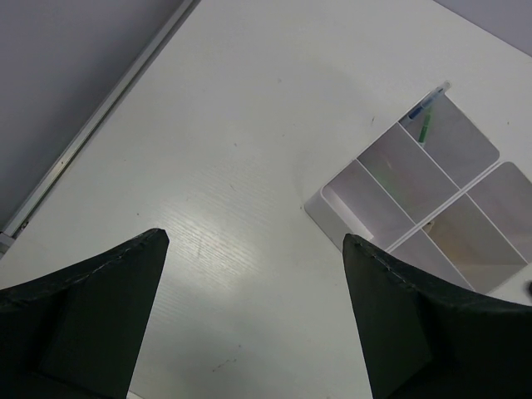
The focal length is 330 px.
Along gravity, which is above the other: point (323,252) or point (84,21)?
Point (84,21)

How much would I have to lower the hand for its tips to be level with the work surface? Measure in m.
0.241 metres

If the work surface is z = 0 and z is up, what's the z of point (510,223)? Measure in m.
0.085 metres

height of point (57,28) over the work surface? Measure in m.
0.088 metres

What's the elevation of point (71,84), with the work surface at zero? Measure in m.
0.026 metres

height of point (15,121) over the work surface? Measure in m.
0.051 metres

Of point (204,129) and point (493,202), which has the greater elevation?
Point (493,202)

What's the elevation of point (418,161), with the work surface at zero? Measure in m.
0.099 metres

